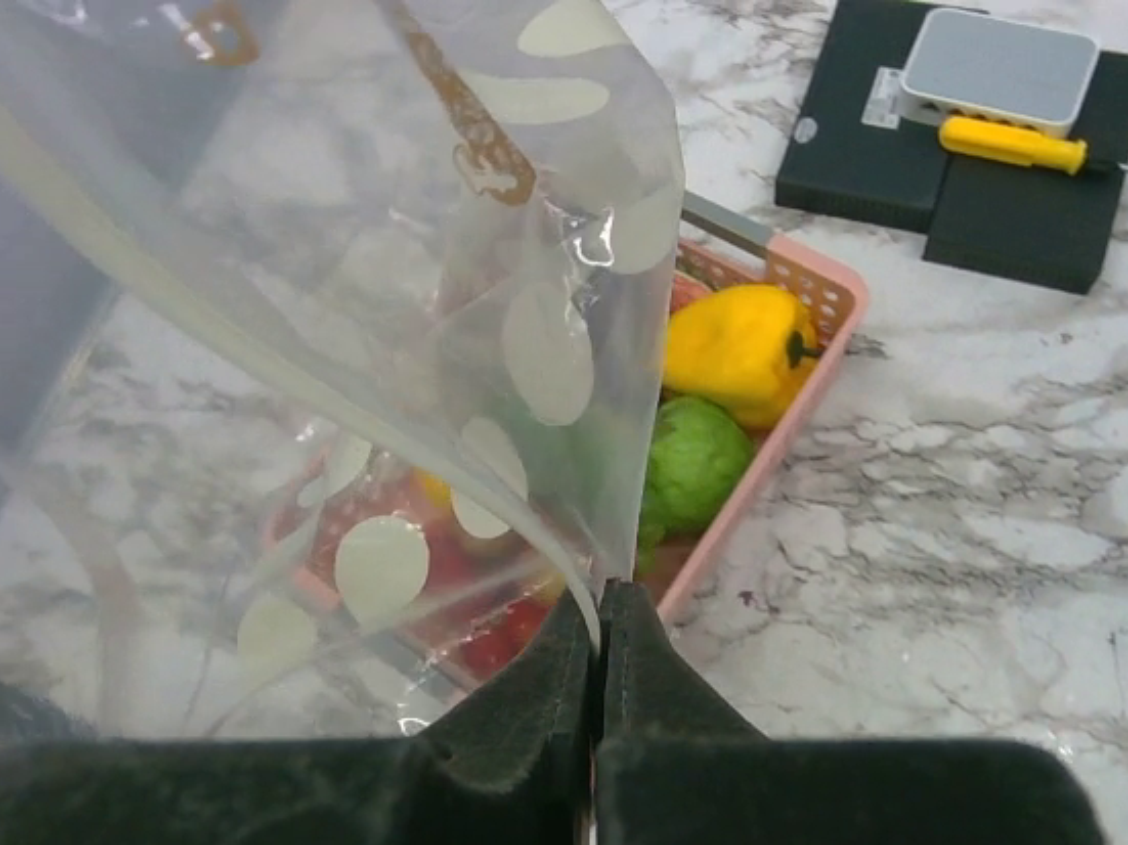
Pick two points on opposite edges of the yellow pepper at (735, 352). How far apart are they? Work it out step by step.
True size ≈ 6.8 cm
Endpoints: (713, 399), (769, 286)
Size in the image = √((769 - 713)² + (399 - 286)²) = 126 px
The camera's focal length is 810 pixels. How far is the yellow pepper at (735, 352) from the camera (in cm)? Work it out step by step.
Depth = focal length · true size / size in the image = 810 · 6.8 / 126 = 43.7 cm
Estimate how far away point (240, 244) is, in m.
0.36
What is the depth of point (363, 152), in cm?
37.1
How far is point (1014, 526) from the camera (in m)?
0.45
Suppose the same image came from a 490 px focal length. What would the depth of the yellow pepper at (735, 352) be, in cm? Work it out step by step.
Depth = focal length · true size / size in the image = 490 · 6.8 / 126 = 26.4 cm
